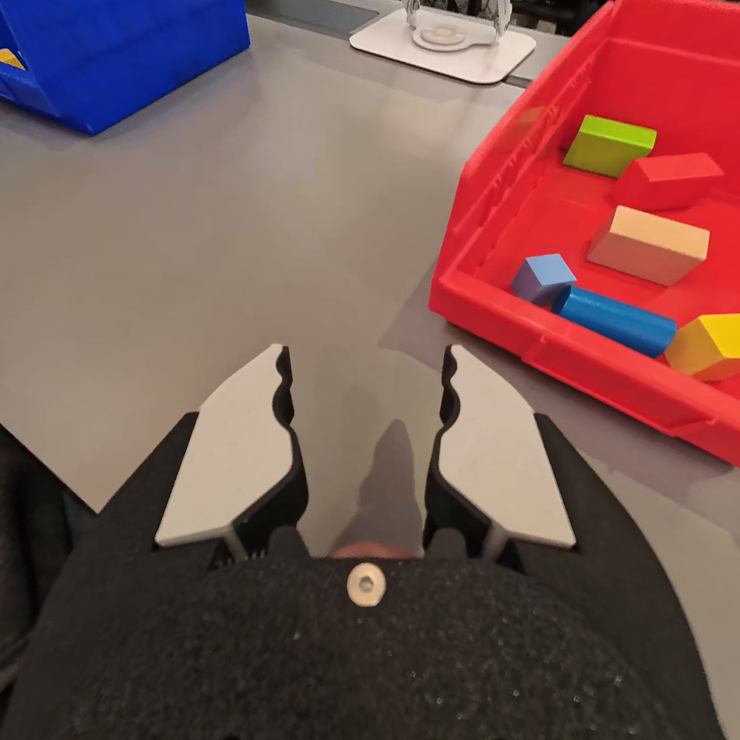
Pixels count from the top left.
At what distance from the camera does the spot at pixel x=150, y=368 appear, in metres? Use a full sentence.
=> The depth of the spot at pixel x=150, y=368 is 0.205m.
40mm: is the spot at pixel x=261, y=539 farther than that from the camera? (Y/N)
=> Y
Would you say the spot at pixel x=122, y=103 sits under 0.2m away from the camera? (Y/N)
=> N
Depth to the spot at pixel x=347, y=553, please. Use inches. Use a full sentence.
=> The distance between the lens and the spot at pixel x=347, y=553 is 6.1in.
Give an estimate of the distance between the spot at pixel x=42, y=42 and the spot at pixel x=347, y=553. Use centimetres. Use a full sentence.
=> A string stretched from the spot at pixel x=42, y=42 to the spot at pixel x=347, y=553 would measure 47.0cm.
